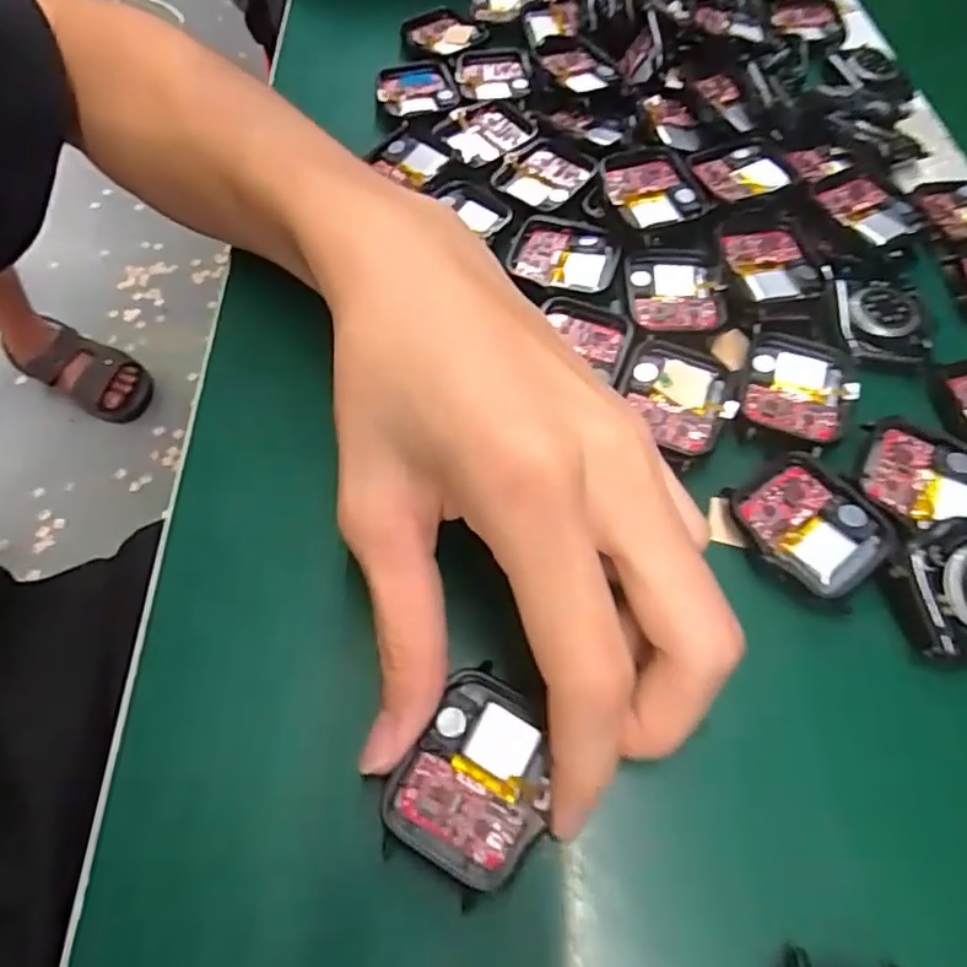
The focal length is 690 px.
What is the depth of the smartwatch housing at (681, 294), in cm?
26.7
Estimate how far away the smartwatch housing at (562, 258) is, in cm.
28.0
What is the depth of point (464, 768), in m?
0.171
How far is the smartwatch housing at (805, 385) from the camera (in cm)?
24.2
